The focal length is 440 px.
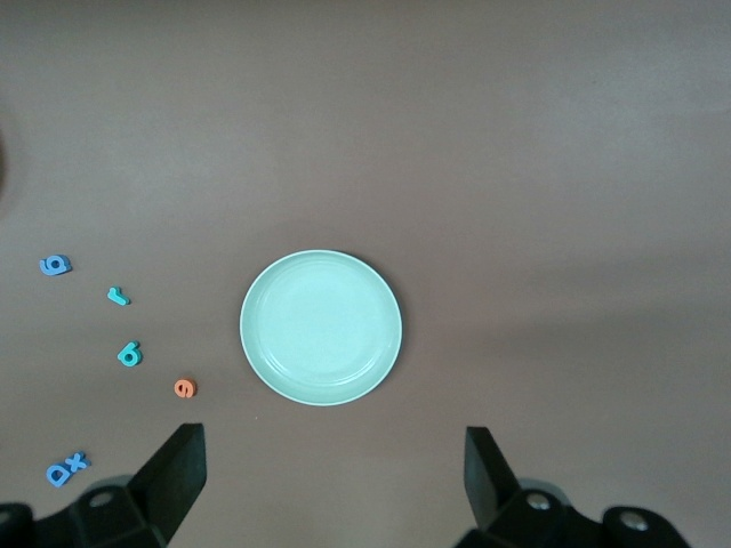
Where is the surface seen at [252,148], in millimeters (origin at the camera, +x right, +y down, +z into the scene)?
(-138, -152, 529)

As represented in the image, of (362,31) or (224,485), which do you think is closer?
(362,31)

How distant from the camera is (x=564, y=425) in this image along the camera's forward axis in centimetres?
56.9

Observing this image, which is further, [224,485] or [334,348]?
[224,485]

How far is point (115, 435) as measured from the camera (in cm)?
60.8

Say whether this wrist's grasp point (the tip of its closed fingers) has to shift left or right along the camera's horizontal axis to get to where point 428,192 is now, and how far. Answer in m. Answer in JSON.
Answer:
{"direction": "right", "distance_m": 0.083}

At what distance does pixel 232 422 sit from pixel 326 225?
298 millimetres

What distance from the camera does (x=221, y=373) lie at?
23.02 inches

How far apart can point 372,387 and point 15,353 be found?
486mm

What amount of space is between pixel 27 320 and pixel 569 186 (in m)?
0.713

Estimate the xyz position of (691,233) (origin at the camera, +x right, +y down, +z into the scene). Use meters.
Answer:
(0.384, -0.050, 0.521)

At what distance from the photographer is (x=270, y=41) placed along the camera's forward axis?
1.662 ft

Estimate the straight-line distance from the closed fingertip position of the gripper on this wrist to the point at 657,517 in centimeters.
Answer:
10.1

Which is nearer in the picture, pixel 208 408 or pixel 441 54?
pixel 441 54

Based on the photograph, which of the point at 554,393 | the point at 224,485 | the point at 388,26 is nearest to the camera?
the point at 388,26

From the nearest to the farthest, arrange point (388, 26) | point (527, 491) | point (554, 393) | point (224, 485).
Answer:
point (527, 491) < point (388, 26) < point (554, 393) < point (224, 485)

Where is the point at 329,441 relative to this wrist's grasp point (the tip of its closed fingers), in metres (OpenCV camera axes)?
(-0.042, 0.163, 0.430)

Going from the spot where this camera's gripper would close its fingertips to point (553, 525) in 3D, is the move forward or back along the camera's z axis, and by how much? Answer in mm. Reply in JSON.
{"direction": "back", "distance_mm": 68}

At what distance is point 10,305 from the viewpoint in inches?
22.84

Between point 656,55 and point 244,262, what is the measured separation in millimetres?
533

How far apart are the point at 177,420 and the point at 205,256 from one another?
0.765 ft

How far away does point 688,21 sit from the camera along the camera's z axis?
0.482m

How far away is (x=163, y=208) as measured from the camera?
548mm

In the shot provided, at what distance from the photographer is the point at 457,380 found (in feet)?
1.861

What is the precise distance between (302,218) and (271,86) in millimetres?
158

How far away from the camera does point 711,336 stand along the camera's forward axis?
540 millimetres

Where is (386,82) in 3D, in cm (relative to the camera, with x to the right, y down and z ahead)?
(2.1, -22.3, 50.8)
